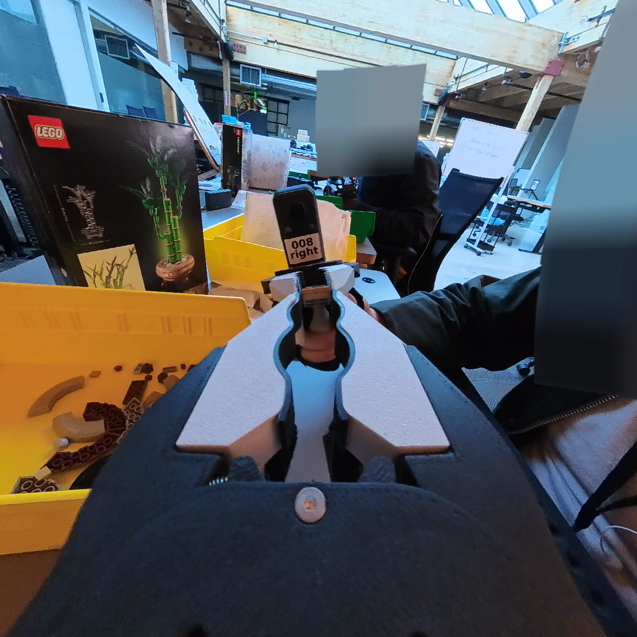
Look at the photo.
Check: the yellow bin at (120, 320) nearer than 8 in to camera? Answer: no
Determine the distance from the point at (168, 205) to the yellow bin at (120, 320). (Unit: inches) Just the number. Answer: 7.1
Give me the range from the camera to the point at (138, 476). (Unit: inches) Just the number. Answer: 2.3
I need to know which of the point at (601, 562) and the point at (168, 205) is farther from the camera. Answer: point at (168, 205)
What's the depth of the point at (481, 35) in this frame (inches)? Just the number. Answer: 167.2
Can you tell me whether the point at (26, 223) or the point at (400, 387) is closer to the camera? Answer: point at (400, 387)
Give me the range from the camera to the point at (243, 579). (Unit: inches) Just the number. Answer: 1.6
